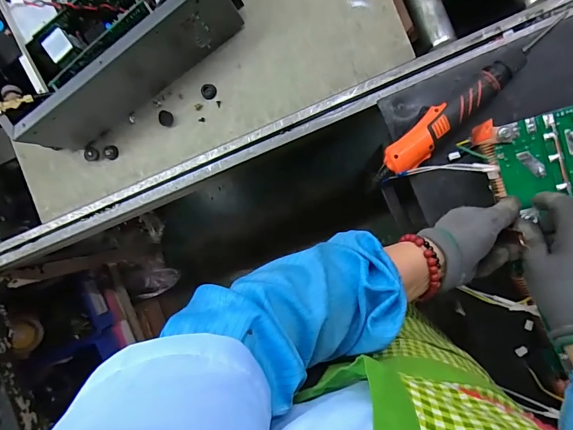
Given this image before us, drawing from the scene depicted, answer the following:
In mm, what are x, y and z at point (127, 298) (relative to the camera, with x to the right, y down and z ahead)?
(-490, 258, 1159)

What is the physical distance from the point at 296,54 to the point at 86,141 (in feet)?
1.309

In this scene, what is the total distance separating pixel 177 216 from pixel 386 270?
1.205 m

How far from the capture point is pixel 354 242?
339 mm

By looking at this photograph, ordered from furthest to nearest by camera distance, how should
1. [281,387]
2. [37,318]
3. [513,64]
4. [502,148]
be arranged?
[37,318] → [513,64] → [502,148] → [281,387]

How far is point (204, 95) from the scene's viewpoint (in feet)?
2.026

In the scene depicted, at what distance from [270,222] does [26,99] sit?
3.218ft

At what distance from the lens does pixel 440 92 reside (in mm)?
561

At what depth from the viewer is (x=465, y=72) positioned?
1.789 ft

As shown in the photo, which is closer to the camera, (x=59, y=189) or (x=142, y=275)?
(x=59, y=189)

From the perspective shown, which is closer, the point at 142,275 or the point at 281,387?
the point at 281,387

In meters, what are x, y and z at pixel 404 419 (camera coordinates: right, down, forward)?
(0.055, 0.094, 0.173)

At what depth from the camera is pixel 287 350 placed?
0.257 meters

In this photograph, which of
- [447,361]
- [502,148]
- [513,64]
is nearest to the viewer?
[447,361]

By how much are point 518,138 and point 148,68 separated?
560 millimetres

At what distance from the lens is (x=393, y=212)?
1033mm

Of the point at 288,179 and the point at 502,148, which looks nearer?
the point at 502,148

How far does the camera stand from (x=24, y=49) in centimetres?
53.1

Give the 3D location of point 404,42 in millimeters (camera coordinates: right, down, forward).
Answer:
(179, -261, 568)

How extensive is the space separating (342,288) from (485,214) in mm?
192

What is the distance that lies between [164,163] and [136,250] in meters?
0.872

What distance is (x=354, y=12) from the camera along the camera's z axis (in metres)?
0.584

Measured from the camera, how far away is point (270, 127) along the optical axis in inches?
23.97
